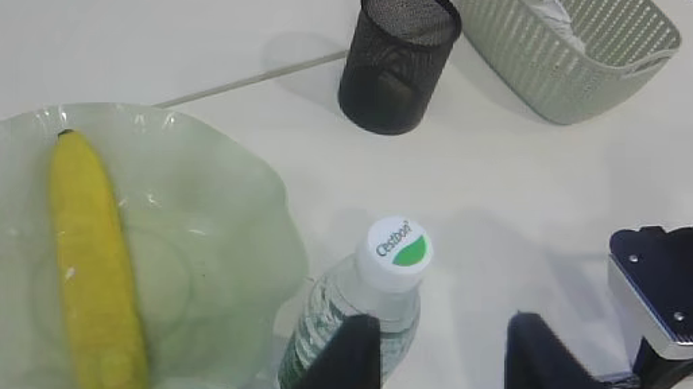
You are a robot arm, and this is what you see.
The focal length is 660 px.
[INFO] the banana at pixel (97, 283) distance to camera: 378 millimetres
[INFO] width across the bottle cap at pixel (394, 256): 29 millimetres
[INFO] deeper of the basket at pixel (568, 82) and the bottle cap at pixel (394, 256): The basket
[INFO] the wavy green plate at pixel (217, 251)–the bottle cap at pixel (394, 256) distance: 210 millimetres
[INFO] direct distance the basket at pixel (568, 82)–the banana at pixel (97, 283): 421 millimetres
